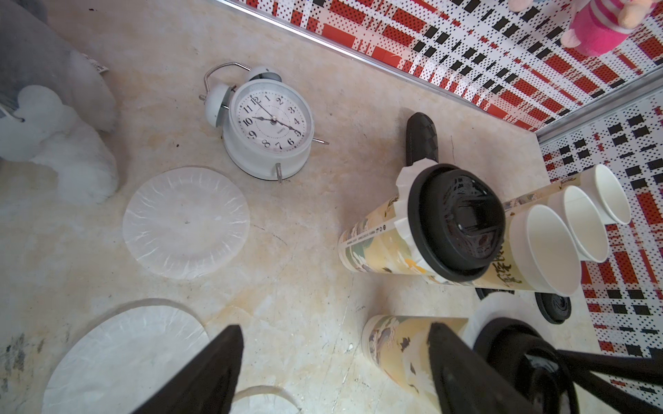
Prompt: Imagine looking back at the camera from the far side of the scene. Would the white alarm clock be on your right or left compared to the black lid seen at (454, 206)?
Response: right

Prompt: Is the black lid most distant from the right or left edge of the photo?
Response: left

Prompt: In top-left-origin pixel coordinates, is the y of the black lid minus the y of the white alarm clock positive or negative?
Response: positive

